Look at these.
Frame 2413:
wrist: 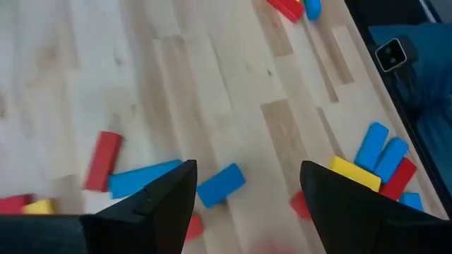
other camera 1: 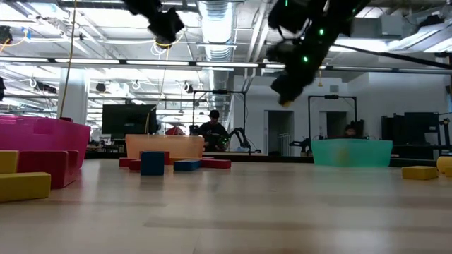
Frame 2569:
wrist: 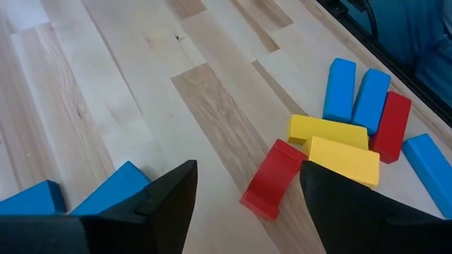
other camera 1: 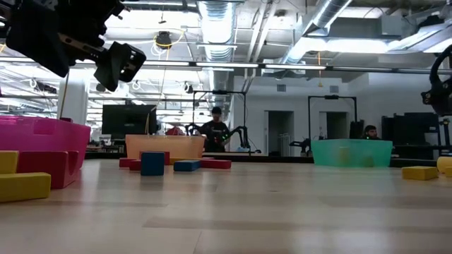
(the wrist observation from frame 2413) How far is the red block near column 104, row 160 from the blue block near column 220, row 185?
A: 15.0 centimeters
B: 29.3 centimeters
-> A
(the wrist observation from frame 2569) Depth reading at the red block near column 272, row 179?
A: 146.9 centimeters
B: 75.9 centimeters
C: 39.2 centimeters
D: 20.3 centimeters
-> D
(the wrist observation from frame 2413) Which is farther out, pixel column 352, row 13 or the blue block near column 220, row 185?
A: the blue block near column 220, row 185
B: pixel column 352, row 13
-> B
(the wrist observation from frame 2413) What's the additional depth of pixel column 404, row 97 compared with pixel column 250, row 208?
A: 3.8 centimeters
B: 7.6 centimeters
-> B
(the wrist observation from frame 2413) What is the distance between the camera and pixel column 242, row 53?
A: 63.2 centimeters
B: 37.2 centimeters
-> B
